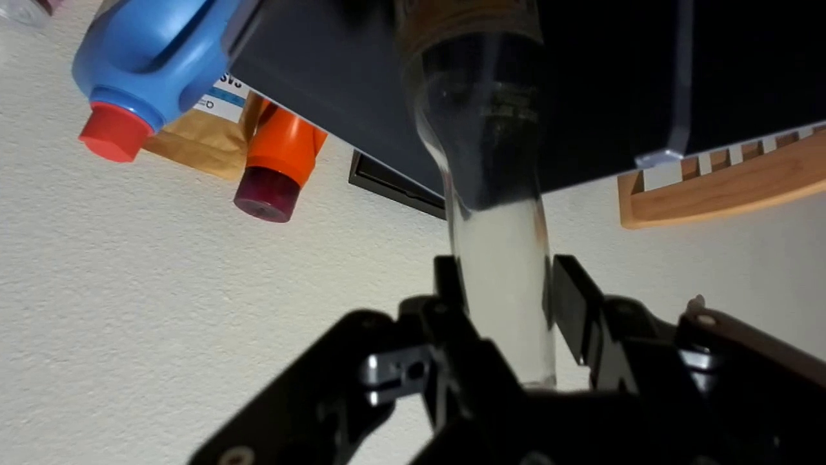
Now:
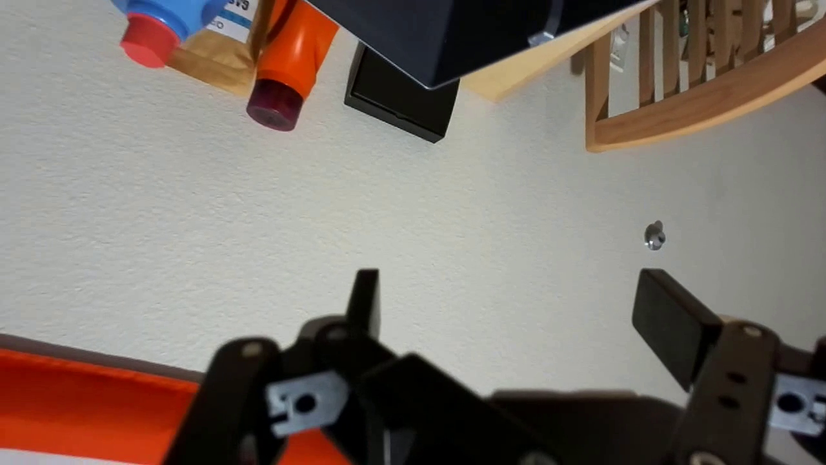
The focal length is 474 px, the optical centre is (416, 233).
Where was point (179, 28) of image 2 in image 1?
[151, 117]
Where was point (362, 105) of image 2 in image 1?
[368, 184]
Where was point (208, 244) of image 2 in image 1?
[188, 354]
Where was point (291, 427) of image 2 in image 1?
on the gripper
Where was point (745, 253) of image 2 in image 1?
[797, 328]
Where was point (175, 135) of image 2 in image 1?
[155, 227]
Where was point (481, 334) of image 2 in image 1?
hidden
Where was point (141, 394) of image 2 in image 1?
out of view
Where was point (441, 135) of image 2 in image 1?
hidden
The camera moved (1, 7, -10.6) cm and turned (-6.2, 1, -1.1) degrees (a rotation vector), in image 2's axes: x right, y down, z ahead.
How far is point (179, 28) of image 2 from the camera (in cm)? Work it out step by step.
Match in image 1: (151, 117)
Lens distortion: small
Corrected for the turn = (151, 117) rotated by (6.2, -1, 1.1) degrees = (134, 54)
Disparity in x = 134 - 179 = -45 px
Pixels from centre = 134 - 416 = -282 px
Depth = (focal length * move right - pixels from centre * move ahead) / disparity = (474 * 1 - (-282) * (-10.6)) / (-45) = (474 - 2989.2) / (-45) = -2515.2 / (-45) = 55.9 cm
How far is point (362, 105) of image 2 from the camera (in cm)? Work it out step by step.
Match in image 1: (368, 184)
Lens distortion: small
Corrected for the turn = (368, 184) rotated by (6.2, -1, 1.1) degrees = (360, 130)
Disparity in y = 130 - 105 = 25 px
Pixels from centre = 130 - 233 = -103 px
Depth = (focal length * move down - pixels from centre * move ahead) / disparity = (474 * 7 - (-103) * (-10.6)) / 25 = (3318 - 1091.8) / 25 = 2226.2 / 25 = 89.0 cm
